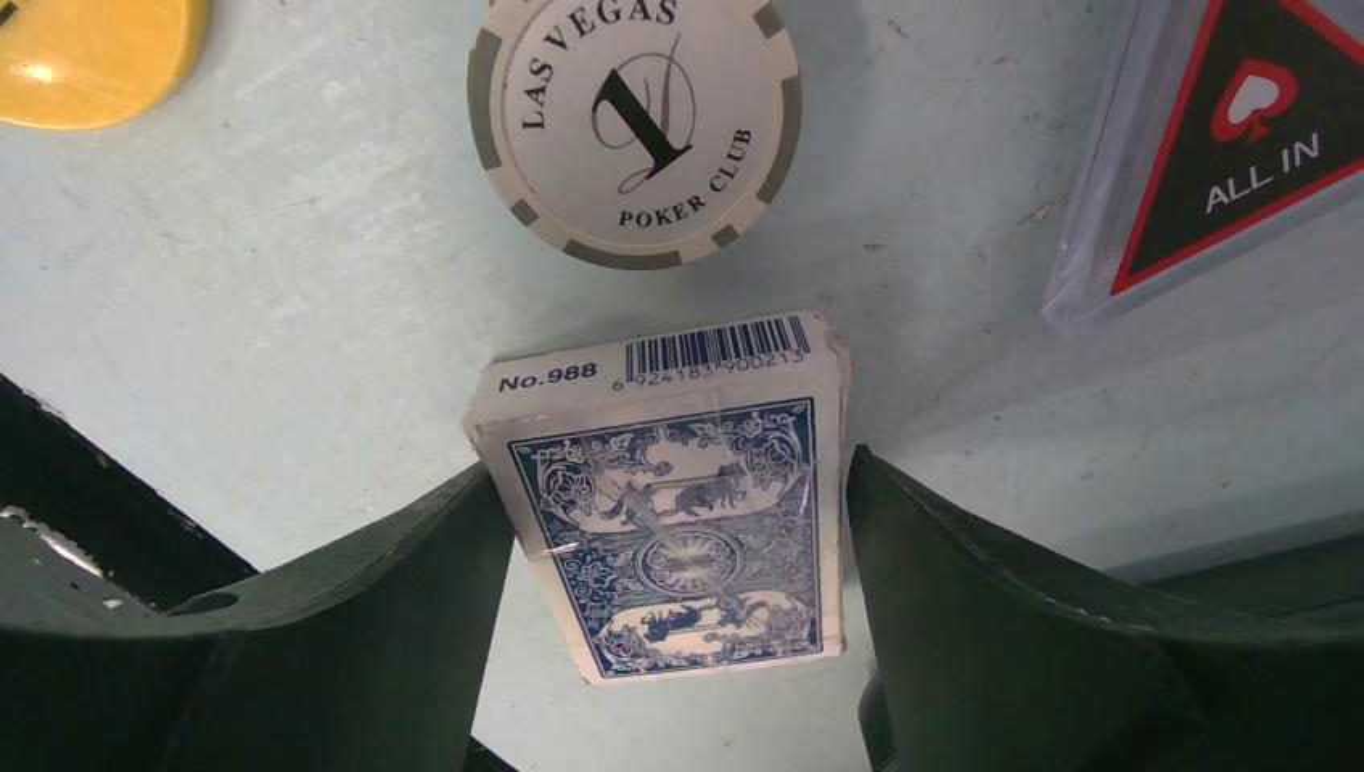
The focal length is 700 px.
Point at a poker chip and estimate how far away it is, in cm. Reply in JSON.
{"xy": [637, 92], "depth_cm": 8.1}
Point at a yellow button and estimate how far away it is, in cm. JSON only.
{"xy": [97, 55], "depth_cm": 9.4}
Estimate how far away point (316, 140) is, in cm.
10.8
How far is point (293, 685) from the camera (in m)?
0.064
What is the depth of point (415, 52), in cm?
10.1
